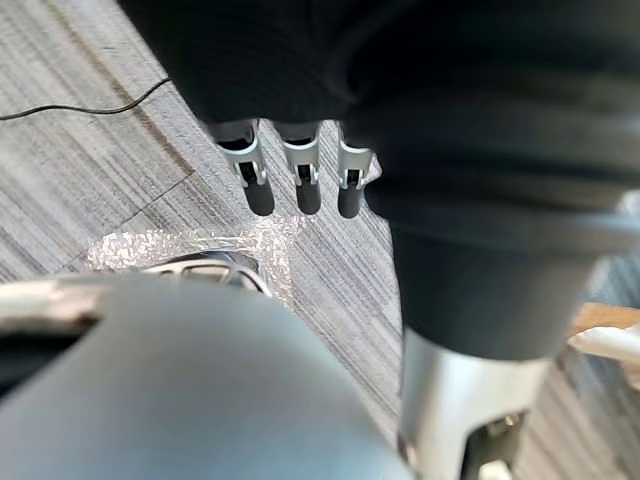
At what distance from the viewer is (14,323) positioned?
0.275 feet

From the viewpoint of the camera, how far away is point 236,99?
0.255 ft

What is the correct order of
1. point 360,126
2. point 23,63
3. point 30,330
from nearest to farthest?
1. point 360,126
2. point 30,330
3. point 23,63

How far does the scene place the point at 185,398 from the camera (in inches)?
2.81

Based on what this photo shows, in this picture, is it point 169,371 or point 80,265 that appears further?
point 80,265

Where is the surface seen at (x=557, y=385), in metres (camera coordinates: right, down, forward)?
(0.643, 0.381, 0.849)

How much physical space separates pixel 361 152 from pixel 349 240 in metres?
0.591

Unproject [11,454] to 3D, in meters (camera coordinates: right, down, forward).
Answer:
(-0.062, 0.040, 0.057)

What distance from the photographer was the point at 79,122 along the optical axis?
58.2 cm

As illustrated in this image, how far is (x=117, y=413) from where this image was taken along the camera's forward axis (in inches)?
2.60

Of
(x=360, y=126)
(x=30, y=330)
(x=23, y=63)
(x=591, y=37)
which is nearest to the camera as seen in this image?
(x=591, y=37)

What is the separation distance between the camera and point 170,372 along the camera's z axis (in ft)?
0.250

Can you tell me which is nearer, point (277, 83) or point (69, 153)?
point (277, 83)

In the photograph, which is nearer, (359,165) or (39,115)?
(359,165)

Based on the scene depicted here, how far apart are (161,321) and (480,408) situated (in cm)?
8.8

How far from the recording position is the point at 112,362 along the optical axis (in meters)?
0.076

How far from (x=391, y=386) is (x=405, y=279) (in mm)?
856

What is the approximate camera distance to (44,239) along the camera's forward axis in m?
0.599

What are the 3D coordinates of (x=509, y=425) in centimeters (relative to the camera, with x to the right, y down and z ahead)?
(4.3, 4.2, 7.2)

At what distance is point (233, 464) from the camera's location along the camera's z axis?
63 millimetres

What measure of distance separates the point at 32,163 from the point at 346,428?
0.786 metres

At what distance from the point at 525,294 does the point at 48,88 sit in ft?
2.683

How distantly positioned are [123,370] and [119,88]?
713 mm
